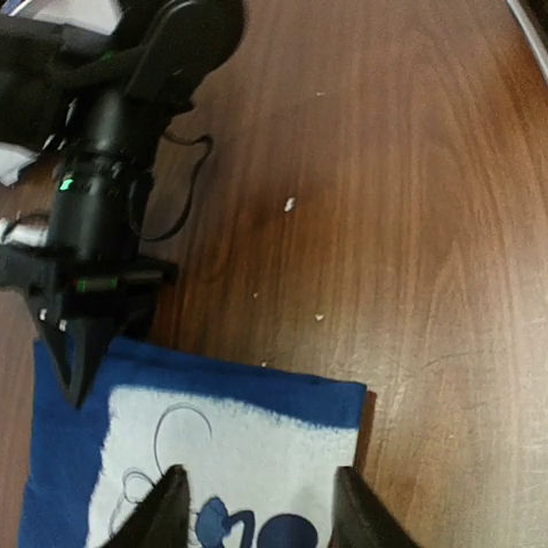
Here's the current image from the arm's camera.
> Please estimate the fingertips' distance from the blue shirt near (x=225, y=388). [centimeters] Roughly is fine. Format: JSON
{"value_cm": 10}
